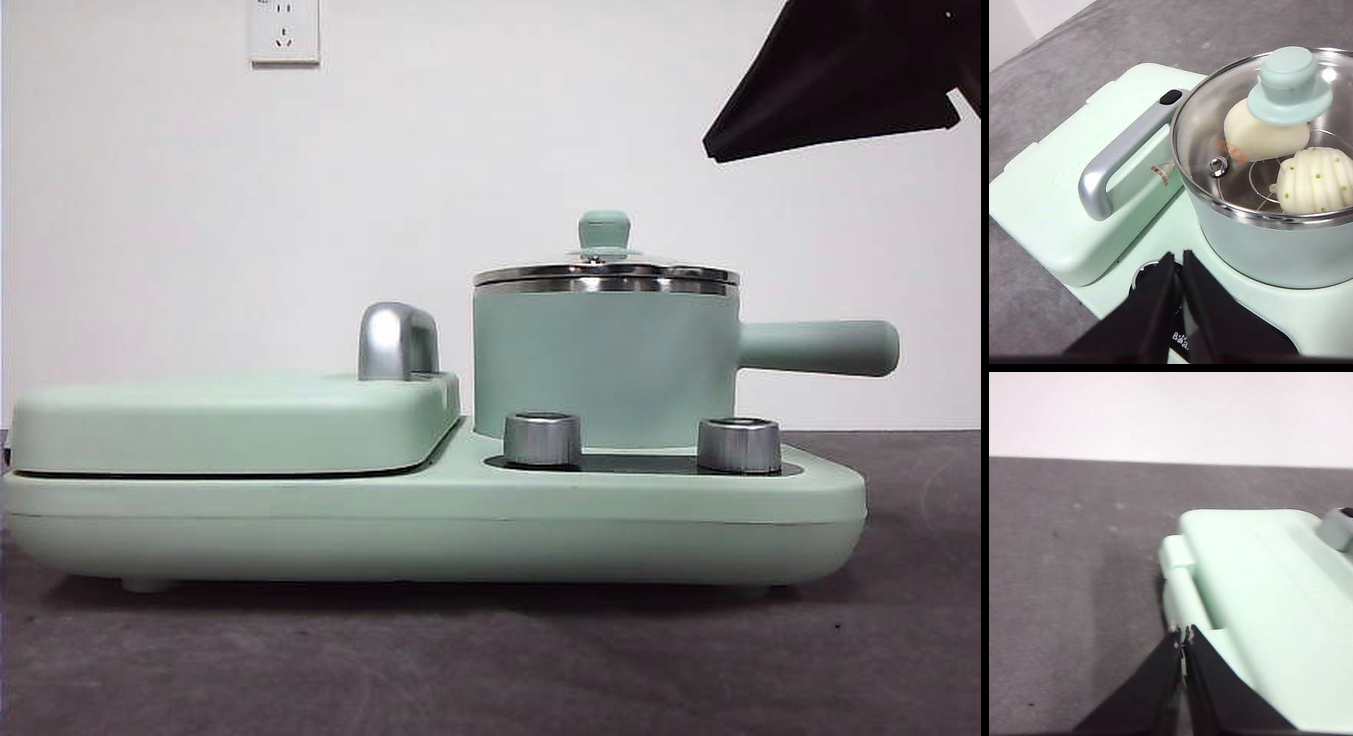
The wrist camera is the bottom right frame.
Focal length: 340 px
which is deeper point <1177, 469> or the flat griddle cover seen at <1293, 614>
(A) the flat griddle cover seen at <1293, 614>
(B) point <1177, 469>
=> B
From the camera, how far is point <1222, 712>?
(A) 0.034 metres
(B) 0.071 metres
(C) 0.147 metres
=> B
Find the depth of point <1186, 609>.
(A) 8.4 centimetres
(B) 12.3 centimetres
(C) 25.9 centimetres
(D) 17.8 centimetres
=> C
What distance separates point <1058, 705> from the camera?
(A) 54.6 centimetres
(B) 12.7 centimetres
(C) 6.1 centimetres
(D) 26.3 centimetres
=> D
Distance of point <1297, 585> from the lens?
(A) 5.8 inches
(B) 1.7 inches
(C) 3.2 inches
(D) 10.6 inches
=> D
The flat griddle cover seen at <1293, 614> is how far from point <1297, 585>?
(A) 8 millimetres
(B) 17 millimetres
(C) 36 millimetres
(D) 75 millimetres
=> C
